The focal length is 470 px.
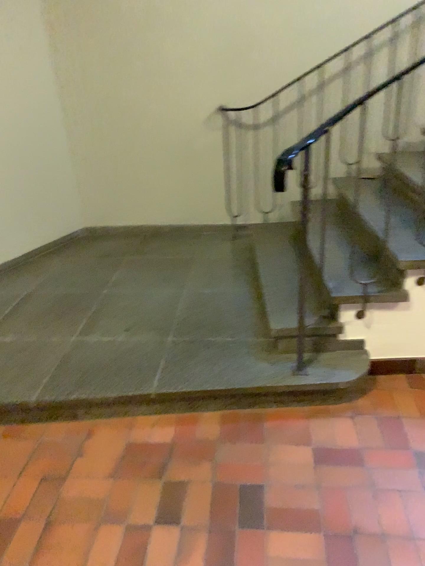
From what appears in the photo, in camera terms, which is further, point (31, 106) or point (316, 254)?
point (31, 106)

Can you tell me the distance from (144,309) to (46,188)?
161cm

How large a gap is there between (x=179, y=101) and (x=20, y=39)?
1218 mm

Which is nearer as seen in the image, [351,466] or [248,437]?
[351,466]

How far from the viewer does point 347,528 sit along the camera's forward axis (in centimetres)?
167

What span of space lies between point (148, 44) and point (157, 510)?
10.5 ft

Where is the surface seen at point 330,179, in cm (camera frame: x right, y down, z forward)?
(93, -77, 373)

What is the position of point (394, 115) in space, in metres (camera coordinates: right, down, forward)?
(1.39, -1.23, 3.59)

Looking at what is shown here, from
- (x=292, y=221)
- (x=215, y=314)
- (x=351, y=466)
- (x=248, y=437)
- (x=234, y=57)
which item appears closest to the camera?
(x=351, y=466)

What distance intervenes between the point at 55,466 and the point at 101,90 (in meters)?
2.86

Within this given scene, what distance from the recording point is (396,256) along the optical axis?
89.6 inches

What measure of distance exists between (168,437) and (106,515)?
44 centimetres

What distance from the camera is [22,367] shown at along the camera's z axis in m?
2.43

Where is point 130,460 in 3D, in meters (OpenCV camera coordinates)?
(-0.35, 0.78, 2.02)

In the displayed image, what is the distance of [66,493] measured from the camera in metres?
1.88

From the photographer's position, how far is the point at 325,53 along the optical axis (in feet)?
11.4

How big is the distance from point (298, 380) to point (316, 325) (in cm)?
29

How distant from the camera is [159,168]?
395 cm

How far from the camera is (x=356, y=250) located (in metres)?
2.66

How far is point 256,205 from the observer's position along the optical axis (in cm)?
401

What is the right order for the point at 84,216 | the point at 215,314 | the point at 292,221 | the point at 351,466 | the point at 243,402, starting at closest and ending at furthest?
the point at 351,466 → the point at 243,402 → the point at 215,314 → the point at 292,221 → the point at 84,216

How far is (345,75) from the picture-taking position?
3.51 meters

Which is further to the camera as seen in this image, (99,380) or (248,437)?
(99,380)
